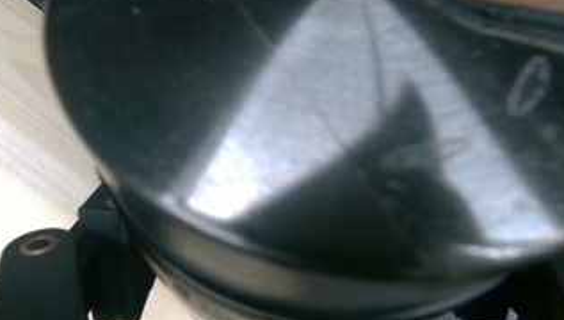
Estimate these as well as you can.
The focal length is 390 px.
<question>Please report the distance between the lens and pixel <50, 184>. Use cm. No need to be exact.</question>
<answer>27 cm</answer>
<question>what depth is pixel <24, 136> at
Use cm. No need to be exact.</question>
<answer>27 cm</answer>
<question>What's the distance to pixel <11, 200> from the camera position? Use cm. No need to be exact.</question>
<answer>26 cm</answer>
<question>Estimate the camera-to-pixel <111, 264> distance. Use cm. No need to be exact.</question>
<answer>8 cm</answer>
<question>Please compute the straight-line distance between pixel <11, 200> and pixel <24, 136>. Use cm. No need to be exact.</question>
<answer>5 cm</answer>
